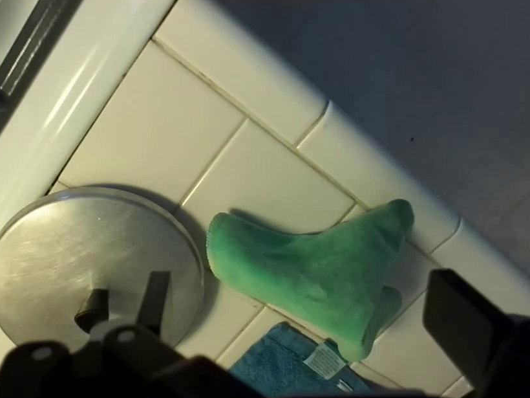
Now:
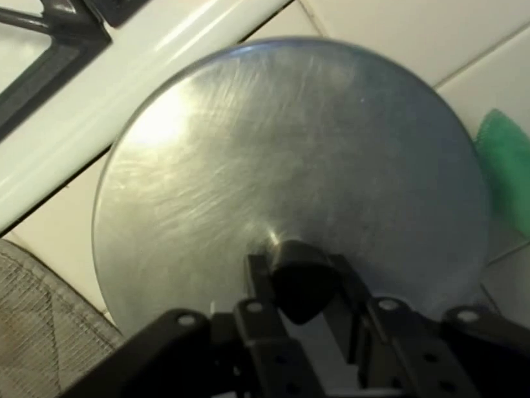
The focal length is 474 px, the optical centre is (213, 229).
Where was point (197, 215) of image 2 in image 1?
hidden
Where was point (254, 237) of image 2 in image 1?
hidden
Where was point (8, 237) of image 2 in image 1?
out of view
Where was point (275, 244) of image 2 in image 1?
hidden
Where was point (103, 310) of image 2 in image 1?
out of view
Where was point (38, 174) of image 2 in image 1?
out of view
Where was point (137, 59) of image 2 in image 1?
out of view
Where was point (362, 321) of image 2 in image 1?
on the gripper
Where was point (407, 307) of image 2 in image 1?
on the gripper
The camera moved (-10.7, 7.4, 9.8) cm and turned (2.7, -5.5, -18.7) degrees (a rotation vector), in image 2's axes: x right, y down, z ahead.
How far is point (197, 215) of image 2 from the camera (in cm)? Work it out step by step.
In image 1: hidden, so can't triangulate
Depth ≈ 18.5 cm
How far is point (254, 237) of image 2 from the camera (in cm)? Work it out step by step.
In image 1: hidden, so can't triangulate
Depth ≈ 18.4 cm
